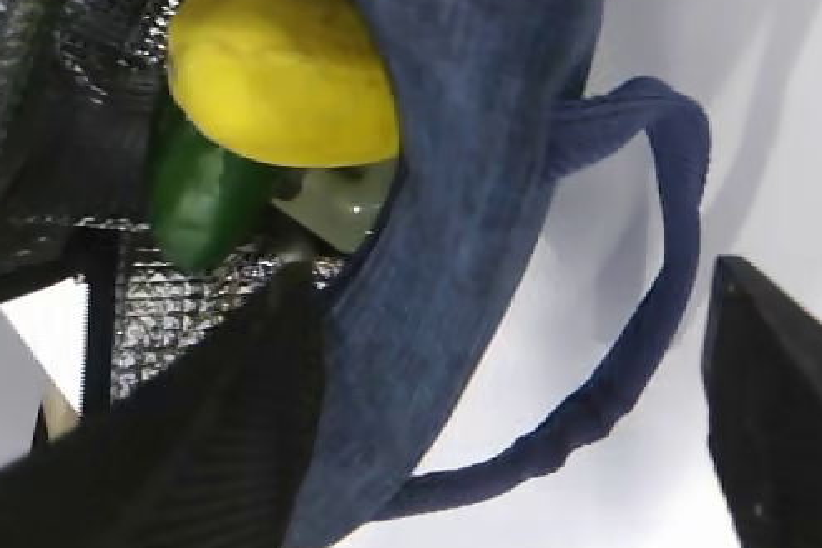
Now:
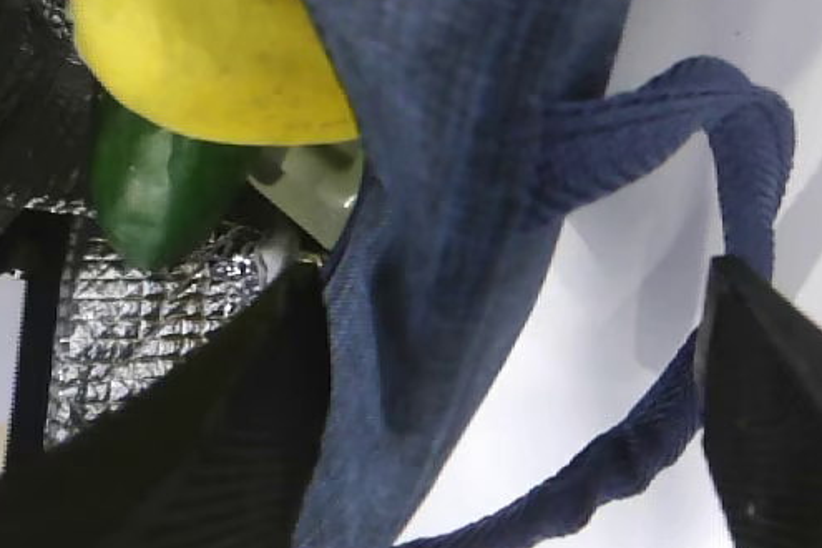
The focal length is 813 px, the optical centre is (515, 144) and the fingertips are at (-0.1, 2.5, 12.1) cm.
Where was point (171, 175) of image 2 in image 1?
[222, 186]
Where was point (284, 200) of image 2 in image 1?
[301, 212]
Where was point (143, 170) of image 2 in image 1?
[198, 183]
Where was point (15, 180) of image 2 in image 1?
[66, 203]
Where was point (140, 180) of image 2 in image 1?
[194, 191]
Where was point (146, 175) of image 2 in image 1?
[200, 187]
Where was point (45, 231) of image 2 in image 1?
[97, 244]
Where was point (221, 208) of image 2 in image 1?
[253, 219]
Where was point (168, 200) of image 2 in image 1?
[216, 207]
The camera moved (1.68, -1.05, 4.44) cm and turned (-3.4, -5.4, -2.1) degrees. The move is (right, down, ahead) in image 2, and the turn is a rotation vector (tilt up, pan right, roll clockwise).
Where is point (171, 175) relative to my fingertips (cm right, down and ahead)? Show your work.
Same point in image 1: (222, 186)
Lens distortion: small
Corrected for the turn = (222, 186) rotated by (3.4, 5.4, 2.1) degrees = (306, 128)
Shift in x = 306 - 171 = 135 px
Pixels from centre = 306 - 515 = -209 px
Depth = (focal length · move right - pixels from centre · move ahead) / shift = (813 · 1.68 - (-209) · 4.44) / 135 = (1365.84 - (-927.96)) / 135 = 2293.8 / 135 = 17.0 cm
Right of the camera = (x - centre x) · depth / focal length = (171 - 515) · 17.0 / 813 = -7.2 cm
Down from the camera = (y - centre y) · depth / focal length = (175 - 144) · 17.0 / 813 = 0.6 cm
Offset = (right, down, depth) - fingertips = (-7.2, 0.6, 17.0) - (-0.1, 2.5, 12.1) = (-7.1, -1.9, 4.9) cm
If I closed now, would that point be between the fingertips? no
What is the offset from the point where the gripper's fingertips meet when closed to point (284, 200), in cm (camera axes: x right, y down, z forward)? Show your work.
Same point in image 1: (301, 212)
Lens distortion: small
Corrected for the turn = (301, 212) rotated by (3.4, 5.4, 2.1) degrees = (380, 156)
Shift in x = 380 - 284 = 96 px
Pixels from centre = 380 - 515 = -135 px
Depth = (focal length · move right - pixels from centre · move ahead) / shift = (813 · 1.68 - (-135) · 4.44) / 96 = (1365.84 - (-599.4)) / 96 = 1965.24 / 96 = 20.5 cm
Right of the camera = (x - centre x) · depth / focal length = (284 - 515) · 20.5 / 813 = -5.8 cm
Down from the camera = (y - centre y) · depth / focal length = (200 - 144) · 20.5 / 813 = 1.4 cm
Offset = (right, down, depth) - fingertips = (-5.8, 1.4, 20.5) - (-0.1, 2.5, 12.1) = (-5.7, -1.1, 8.4) cm
If I closed now, would that point be between the fingertips? no
